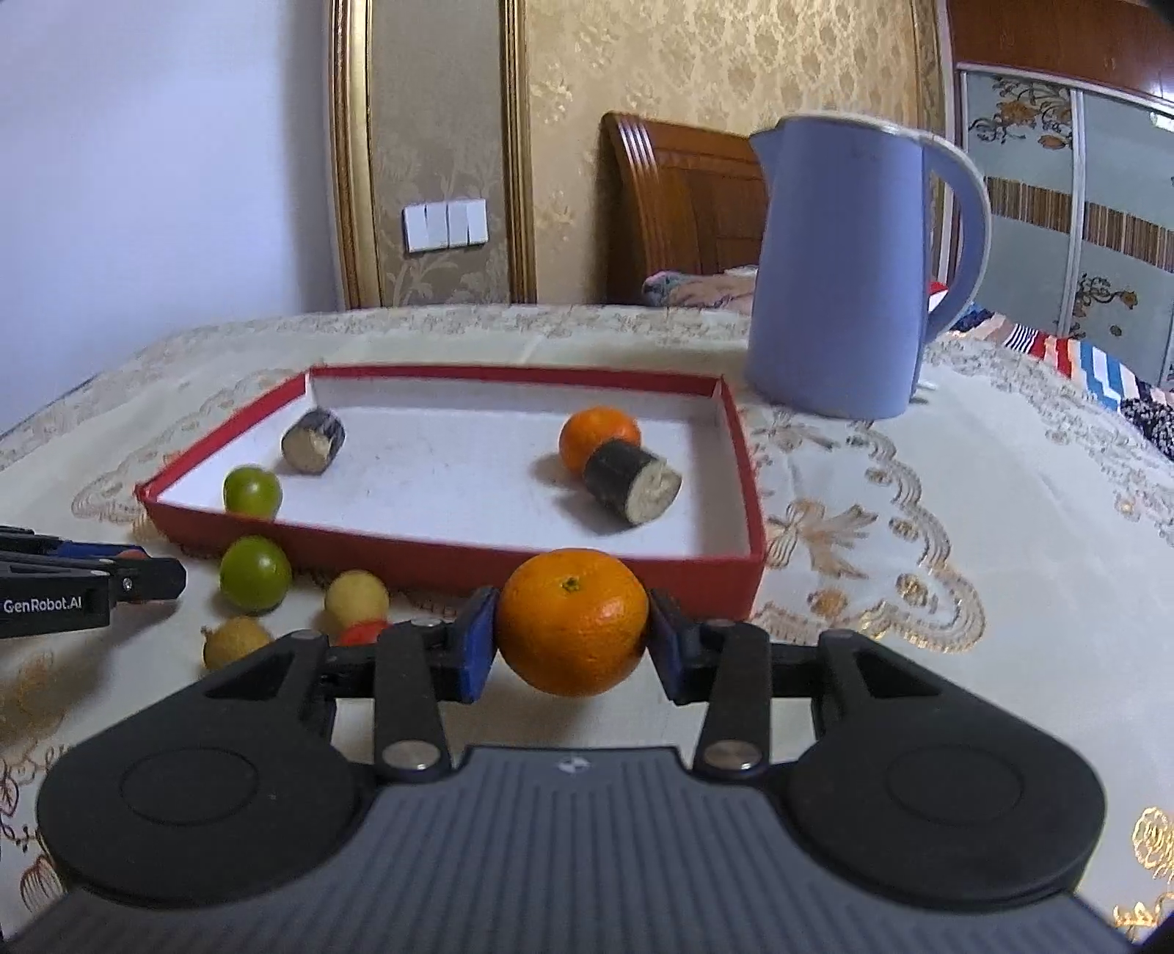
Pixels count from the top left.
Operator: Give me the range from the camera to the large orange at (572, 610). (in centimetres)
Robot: 11.9 centimetres.
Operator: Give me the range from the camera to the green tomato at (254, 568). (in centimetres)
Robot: 20.1 centimetres.
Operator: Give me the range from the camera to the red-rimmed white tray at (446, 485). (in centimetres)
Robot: 30.0 centimetres.
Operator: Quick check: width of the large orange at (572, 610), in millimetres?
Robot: 34 millimetres.
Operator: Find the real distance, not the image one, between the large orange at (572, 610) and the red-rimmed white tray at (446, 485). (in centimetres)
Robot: 19.5 centimetres.
